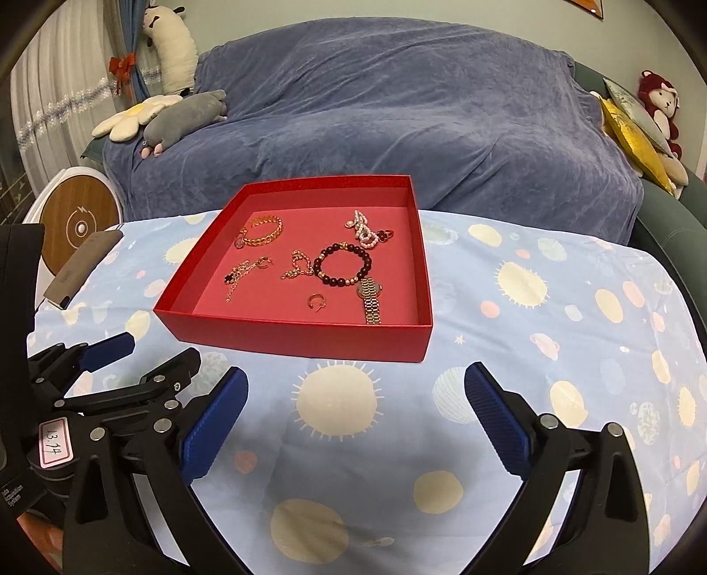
Next: depth of pixel <153, 203> minus depth of pixel <473, 277>. (Unit: inches) Just the number.
=> 23.4
Next: depth of pixel <552, 190> minus depth of pixel <535, 360>. (Unit: inches) Just the number.
=> 17.2
Next: depth of pixel <355, 143> minus depth of pixel <365, 198>. (Unit: inches) Just the number.
=> 13.0
How far back from the lens is pixel <376, 479>? (Unit: inches) Just the number.
=> 5.9
I'd like to know the distance between pixel <535, 360> and pixel <376, 479>. (Unit: inches) Just the number.
=> 6.5
